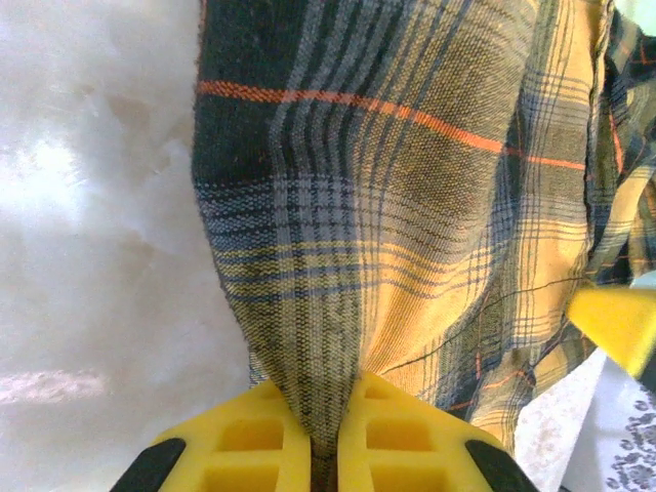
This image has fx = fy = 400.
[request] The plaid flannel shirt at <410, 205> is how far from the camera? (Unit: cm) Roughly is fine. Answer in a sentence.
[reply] The plaid flannel shirt at <410, 205> is at a depth of 9 cm.
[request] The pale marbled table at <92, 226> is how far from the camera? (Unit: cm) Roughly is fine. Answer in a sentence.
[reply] The pale marbled table at <92, 226> is at a depth of 10 cm.
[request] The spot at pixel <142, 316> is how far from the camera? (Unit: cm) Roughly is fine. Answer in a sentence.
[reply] The spot at pixel <142, 316> is at a depth of 12 cm.
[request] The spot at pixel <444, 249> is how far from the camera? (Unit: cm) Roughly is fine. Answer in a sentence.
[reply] The spot at pixel <444, 249> is at a depth of 10 cm.
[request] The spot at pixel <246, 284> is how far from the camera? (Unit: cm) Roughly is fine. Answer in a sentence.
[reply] The spot at pixel <246, 284> is at a depth of 7 cm.
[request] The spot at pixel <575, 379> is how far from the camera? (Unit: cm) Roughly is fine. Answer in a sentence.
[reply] The spot at pixel <575, 379> is at a depth of 46 cm.
